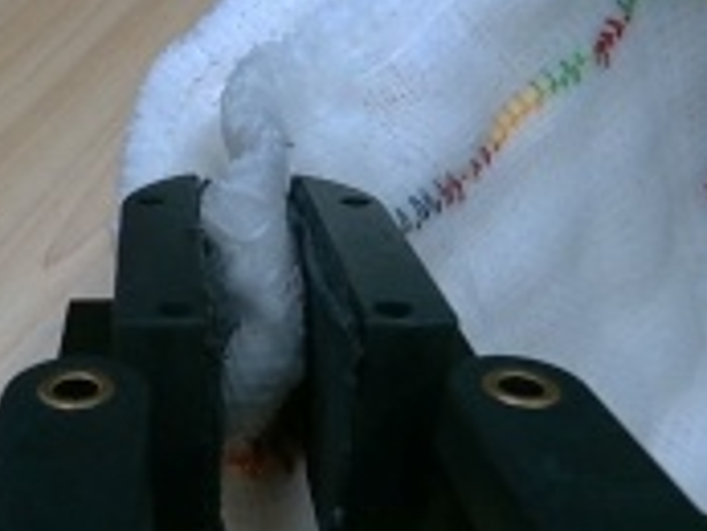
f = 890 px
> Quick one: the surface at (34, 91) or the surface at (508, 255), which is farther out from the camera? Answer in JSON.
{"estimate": "surface at (34, 91)"}
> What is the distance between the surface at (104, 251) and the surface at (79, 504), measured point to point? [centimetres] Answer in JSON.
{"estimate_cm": 17.2}
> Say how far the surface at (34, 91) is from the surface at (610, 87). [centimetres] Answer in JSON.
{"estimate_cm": 17.4}
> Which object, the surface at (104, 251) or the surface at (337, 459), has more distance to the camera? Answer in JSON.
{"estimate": "surface at (104, 251)"}
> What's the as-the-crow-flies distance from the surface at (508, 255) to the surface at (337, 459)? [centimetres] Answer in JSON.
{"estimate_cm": 5.5}
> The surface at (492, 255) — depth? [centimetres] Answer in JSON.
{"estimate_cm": 12.5}
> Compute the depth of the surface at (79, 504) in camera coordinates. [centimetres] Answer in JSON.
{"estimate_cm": 5.8}
